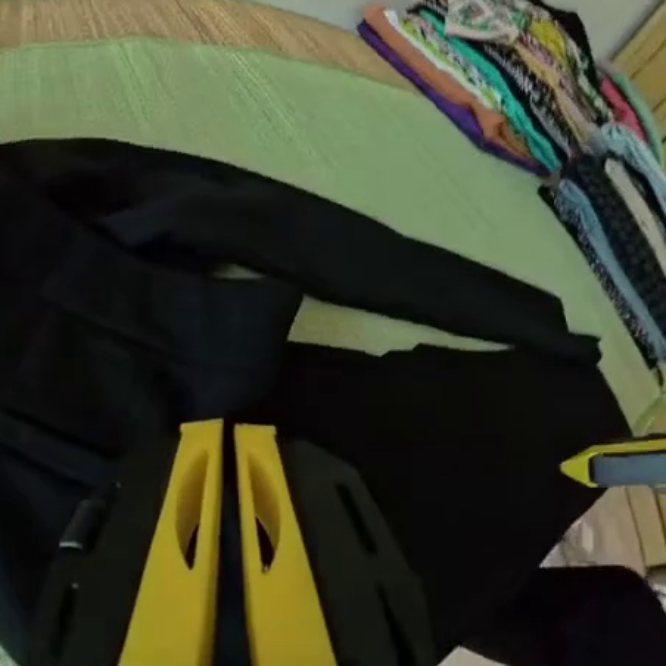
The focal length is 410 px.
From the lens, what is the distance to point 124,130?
1.349 ft

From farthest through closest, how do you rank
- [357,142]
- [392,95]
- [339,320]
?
[392,95] > [357,142] > [339,320]

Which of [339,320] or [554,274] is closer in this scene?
[339,320]

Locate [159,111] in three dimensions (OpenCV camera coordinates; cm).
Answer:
(-19.1, -28.5, 45.8)

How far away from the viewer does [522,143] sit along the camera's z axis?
38.78 inches

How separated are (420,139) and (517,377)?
1.681ft

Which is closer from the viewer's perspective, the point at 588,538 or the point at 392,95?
the point at 392,95

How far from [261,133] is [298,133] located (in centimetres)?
6.3

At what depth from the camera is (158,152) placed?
382 millimetres

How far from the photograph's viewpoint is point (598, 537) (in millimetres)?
1731

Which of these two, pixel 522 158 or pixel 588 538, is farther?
pixel 588 538

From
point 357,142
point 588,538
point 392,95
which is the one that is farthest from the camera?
point 588,538

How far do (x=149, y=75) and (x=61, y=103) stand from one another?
0.474ft

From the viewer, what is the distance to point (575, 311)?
29.40 inches

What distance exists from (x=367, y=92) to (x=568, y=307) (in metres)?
0.547

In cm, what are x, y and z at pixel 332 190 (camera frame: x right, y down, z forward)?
(0.4, -17.6, 51.6)

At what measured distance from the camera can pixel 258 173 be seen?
17.07 inches

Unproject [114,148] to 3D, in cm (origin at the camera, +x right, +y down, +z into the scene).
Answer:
(-19.8, -19.3, 35.8)

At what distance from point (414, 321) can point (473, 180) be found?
1.639 ft

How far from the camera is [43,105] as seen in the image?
383 mm

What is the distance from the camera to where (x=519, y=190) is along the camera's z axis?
0.932 meters

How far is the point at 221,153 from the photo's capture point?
45.8 centimetres

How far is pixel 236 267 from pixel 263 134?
10.80 inches
